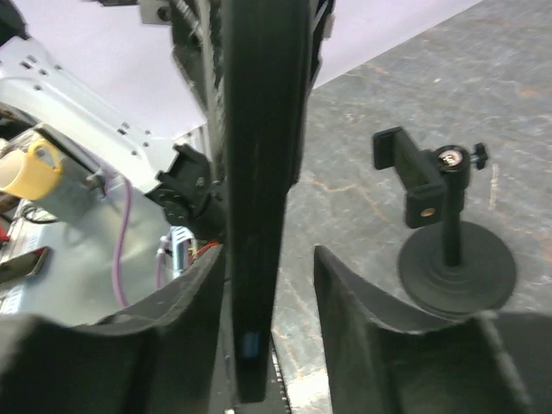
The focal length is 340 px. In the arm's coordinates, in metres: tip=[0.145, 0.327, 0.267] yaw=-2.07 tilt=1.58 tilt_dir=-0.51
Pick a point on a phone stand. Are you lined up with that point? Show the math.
Phone stand: at (457, 267)
Spot straight below the gripper: (370, 385)
Error right in the picture: about 0.110 m
Error up in the picture: about 0.093 m
Picture right, in the arm's axes = (cos(yaw), sin(yaw)) = (cos(-2.07), sin(-2.07)) = (-0.479, -0.878)
Picture up, in the arm's axes = (-sin(yaw), cos(yaw)) = (0.878, -0.479)
Move = error right * picture right + error up * picture up = 0.110 * (-0.479, -0.878) + 0.093 * (0.878, -0.479) = (0.029, -0.141) m
Goal = tip + move = (0.145, 0.327) + (0.029, -0.141) = (0.174, 0.186) m
Length of the move = sqrt(0.029^2 + (-0.141)^2) = 0.144 m
Lined up (within 0.02 m)? 0.144 >= 0.02, so no
